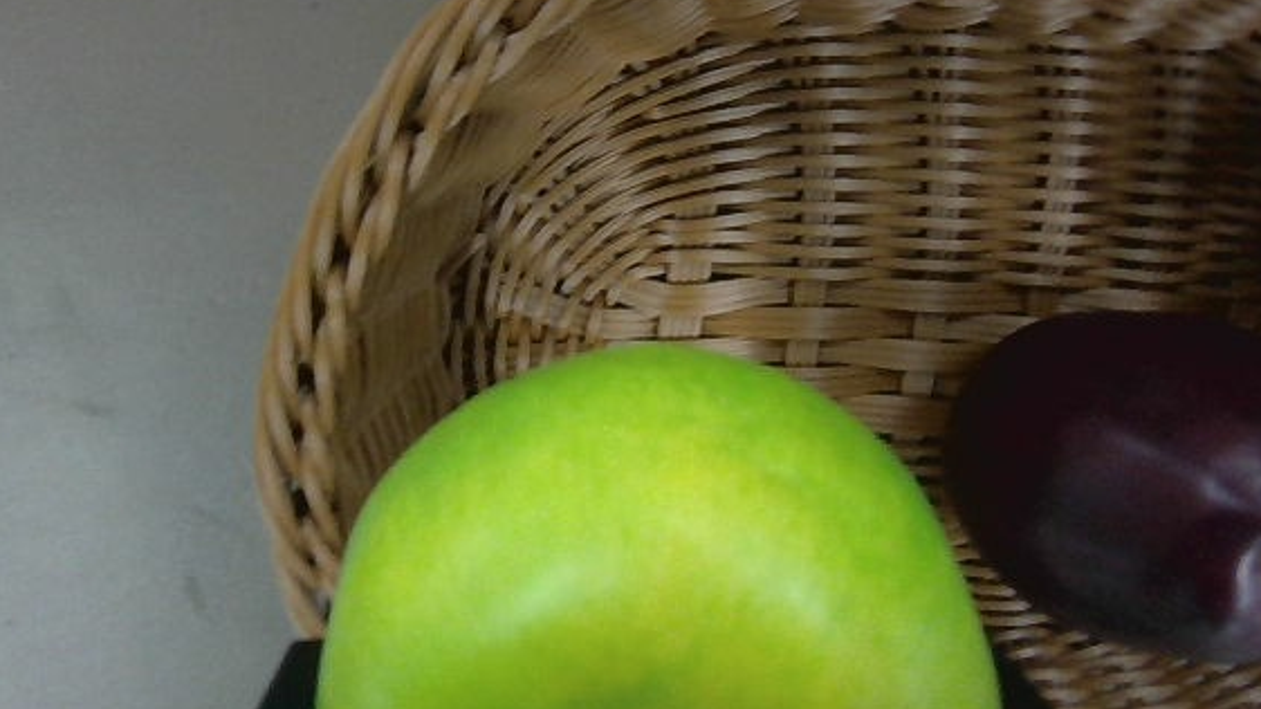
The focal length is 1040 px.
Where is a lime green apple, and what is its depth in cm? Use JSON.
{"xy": [651, 591], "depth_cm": 10.1}
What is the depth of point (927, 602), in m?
0.108
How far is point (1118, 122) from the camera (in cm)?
27.3
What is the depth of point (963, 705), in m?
0.109
